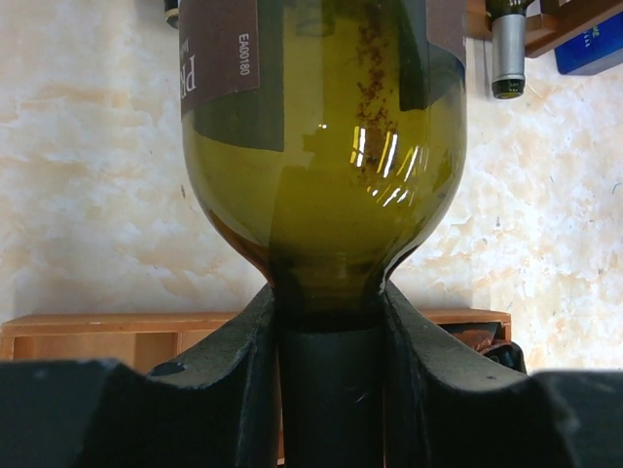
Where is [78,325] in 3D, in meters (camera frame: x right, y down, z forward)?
(-0.126, 0.049, 0.233)

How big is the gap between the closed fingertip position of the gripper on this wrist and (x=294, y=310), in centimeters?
3.9

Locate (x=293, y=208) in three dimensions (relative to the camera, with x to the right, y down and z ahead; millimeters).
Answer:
(-4, -6, 97)

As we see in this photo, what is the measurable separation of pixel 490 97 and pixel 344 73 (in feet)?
1.224

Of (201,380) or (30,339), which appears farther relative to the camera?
(30,339)

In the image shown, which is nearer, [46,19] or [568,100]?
[46,19]

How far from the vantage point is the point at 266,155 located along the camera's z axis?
0.310 ft

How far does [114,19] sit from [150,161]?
0.328 feet

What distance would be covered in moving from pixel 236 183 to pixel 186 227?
21.4cm

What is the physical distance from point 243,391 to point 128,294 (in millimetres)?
237

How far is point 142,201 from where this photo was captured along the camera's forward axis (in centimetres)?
29.2

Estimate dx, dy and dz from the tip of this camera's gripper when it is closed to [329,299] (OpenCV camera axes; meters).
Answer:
(-0.003, -0.002, -0.041)

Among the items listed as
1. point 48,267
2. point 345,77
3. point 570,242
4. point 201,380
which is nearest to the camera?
point 201,380

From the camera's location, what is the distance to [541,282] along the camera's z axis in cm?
41.4

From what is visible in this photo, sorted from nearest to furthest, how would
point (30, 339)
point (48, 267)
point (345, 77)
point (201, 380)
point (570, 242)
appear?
point (201, 380) < point (345, 77) < point (30, 339) < point (48, 267) < point (570, 242)

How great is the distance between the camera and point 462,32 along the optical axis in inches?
4.30

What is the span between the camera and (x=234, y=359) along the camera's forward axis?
3.17 inches

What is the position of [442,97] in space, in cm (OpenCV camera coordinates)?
(3.2, -3.3, 10.1)

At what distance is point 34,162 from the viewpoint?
10.72 inches

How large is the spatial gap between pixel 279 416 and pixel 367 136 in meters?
0.084

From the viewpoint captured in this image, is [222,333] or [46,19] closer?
[222,333]

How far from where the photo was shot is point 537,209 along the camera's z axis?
419 mm

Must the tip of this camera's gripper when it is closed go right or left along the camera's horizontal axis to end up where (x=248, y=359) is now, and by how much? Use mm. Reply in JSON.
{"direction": "left", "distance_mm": 20}

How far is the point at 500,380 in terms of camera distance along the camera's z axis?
65 mm

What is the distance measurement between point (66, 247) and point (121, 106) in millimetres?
100

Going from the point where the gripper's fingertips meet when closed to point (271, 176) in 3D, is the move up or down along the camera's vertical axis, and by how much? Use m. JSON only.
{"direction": "up", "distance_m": 0.032}

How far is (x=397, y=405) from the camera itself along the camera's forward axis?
0.326ft
